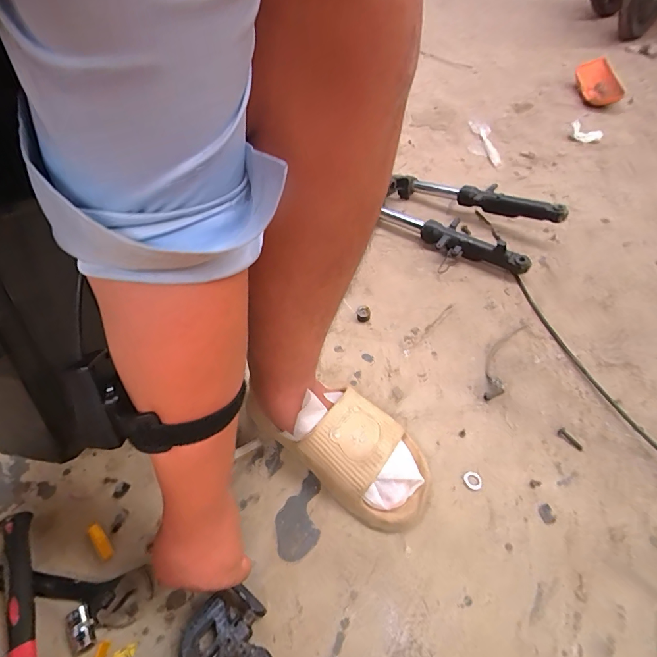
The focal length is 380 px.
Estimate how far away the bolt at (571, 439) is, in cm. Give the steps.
Opposite edges: (557, 429), (583, 448)
Actual size ≈ 4.2 cm
Size in pixels = √((583 − 557)² + (448 − 429)²) = 32 px
Depth = focal length × actual size ÷ size in pixels = 380 × 4.2 ÷ 32 = 49.9 cm
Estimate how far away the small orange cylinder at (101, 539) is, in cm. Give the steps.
Opposite edges: (91, 524), (110, 558)
Actual size ≈ 4.7 cm
Size in pixels = √((110 − 91)² + (558 − 524)²) = 39 px
Depth = focal length × actual size ÷ size in pixels = 380 × 4.7 ÷ 39 = 45.8 cm
